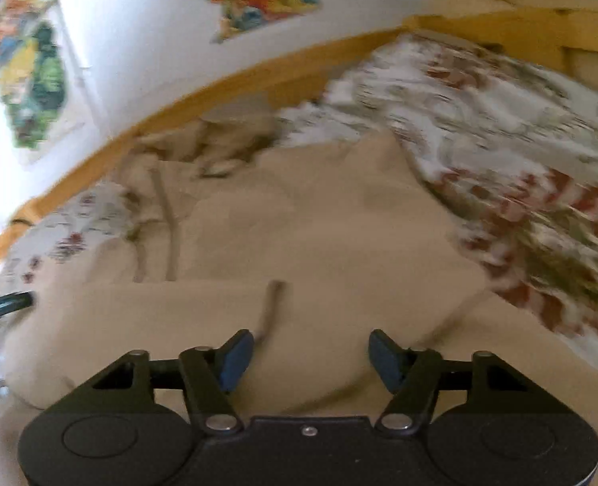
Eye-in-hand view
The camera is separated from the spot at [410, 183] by 26 cm.
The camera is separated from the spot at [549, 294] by 14 cm.
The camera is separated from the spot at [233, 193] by 36 cm.
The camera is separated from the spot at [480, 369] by 7 cm.
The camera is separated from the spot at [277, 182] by 35 cm.
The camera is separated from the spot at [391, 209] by 24 cm.
